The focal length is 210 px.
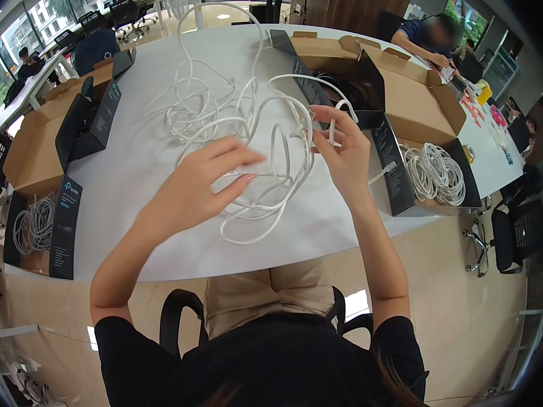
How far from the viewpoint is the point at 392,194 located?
398 mm

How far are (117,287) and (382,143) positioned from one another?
1.925 ft

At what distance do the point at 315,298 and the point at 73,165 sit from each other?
76.1cm

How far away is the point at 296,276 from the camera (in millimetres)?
533

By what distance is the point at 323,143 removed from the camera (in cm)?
25.5

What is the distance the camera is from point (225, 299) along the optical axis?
475mm

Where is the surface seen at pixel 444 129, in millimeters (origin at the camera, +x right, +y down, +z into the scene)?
(544, -226, 448)

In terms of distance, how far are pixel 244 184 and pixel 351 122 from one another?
5.95 inches

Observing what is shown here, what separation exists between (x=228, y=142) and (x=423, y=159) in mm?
463

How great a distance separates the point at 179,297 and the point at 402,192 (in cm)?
57.0

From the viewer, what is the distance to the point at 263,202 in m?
0.375

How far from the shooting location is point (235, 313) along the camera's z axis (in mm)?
456

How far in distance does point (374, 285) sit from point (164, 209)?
1.131ft

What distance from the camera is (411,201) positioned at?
333mm

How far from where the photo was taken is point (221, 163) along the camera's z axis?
19.0 cm

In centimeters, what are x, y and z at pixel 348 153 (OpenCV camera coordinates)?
(9.6, -6.1, 24.0)

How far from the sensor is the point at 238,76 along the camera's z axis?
0.499 m

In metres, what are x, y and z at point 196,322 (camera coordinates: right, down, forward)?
(-0.230, 0.382, 0.552)
